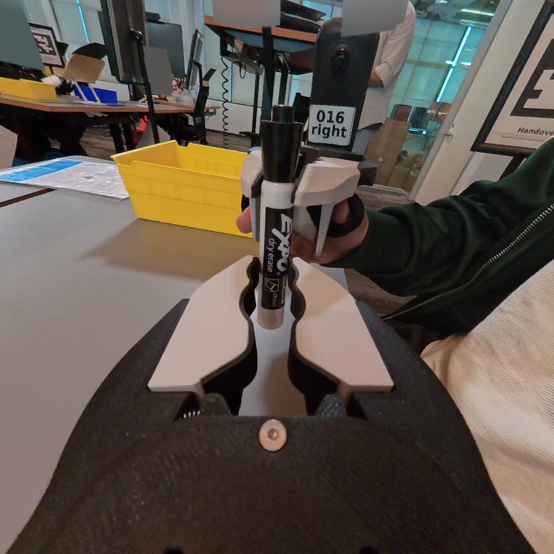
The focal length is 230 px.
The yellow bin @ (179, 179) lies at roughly 35.7 centimeters from the camera.
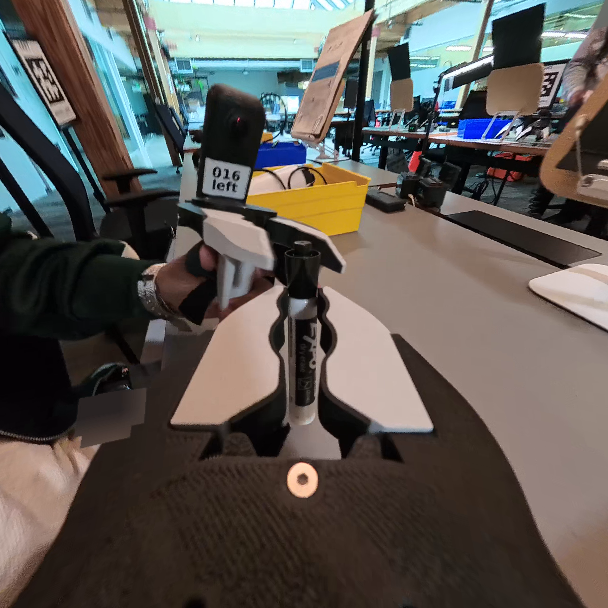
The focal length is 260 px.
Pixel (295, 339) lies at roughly 14.5 centimeters from the camera.
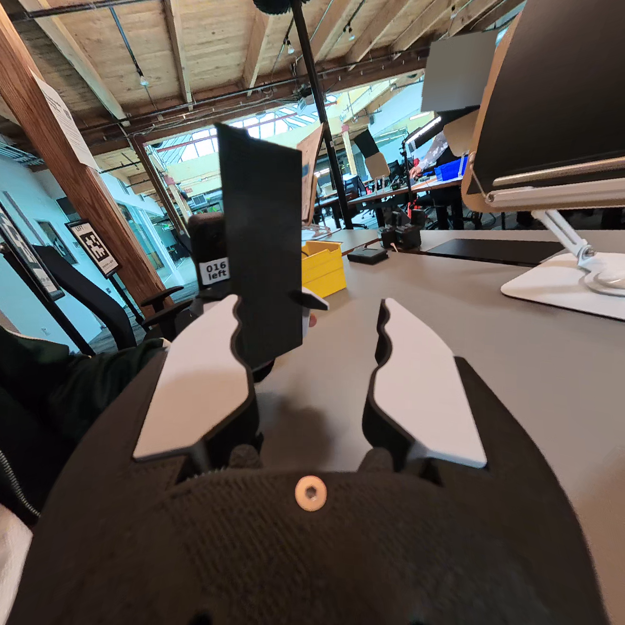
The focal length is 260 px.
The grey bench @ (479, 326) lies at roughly 33.6 centimeters from the camera.
